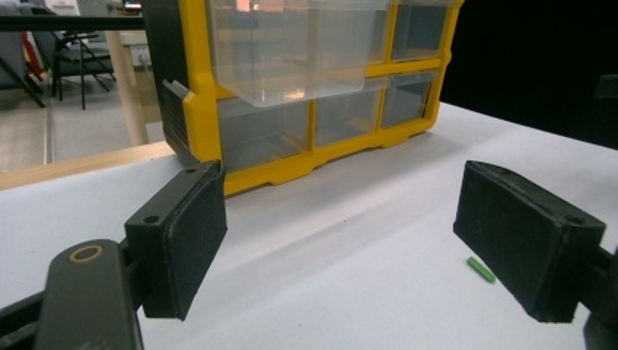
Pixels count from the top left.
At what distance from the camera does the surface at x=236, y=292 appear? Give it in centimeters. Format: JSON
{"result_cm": 23.2}

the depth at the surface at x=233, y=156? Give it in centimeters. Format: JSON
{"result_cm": 32.9}

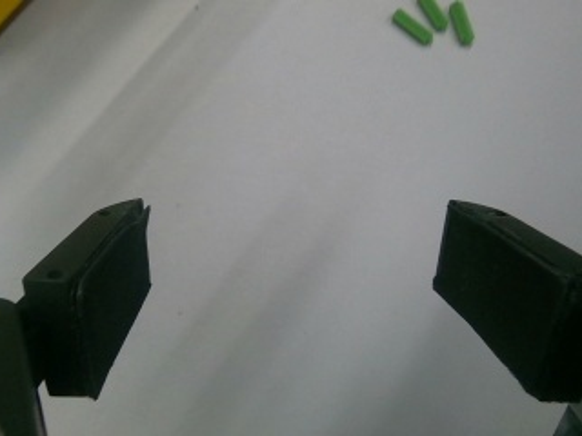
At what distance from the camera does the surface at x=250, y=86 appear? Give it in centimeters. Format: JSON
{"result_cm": 21.4}

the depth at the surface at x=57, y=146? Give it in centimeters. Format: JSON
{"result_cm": 20.5}

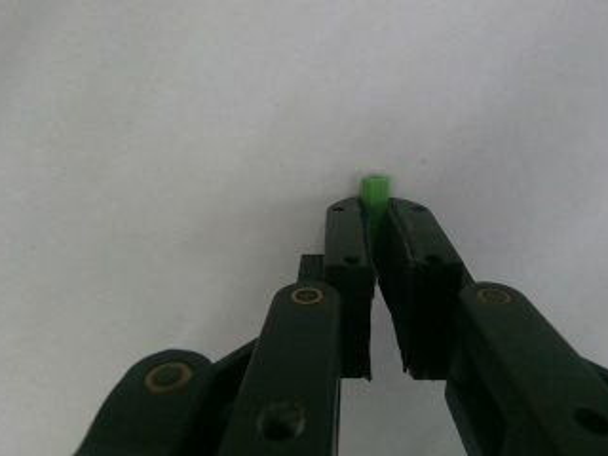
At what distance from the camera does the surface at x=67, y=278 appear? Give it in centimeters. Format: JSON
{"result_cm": 11.4}

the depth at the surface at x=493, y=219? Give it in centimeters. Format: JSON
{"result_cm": 10.7}

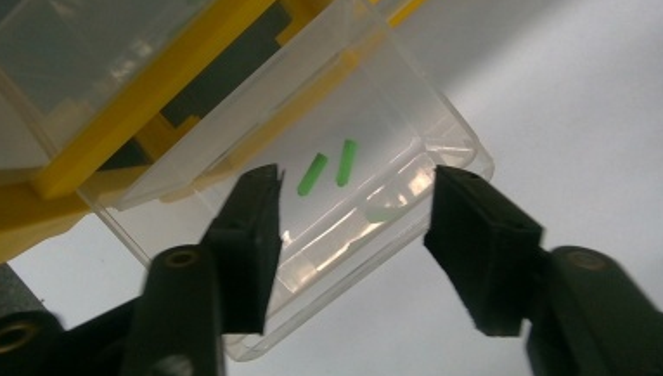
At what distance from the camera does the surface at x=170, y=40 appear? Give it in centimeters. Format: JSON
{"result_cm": 10.9}

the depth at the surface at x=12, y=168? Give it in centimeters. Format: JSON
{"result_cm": 10.9}

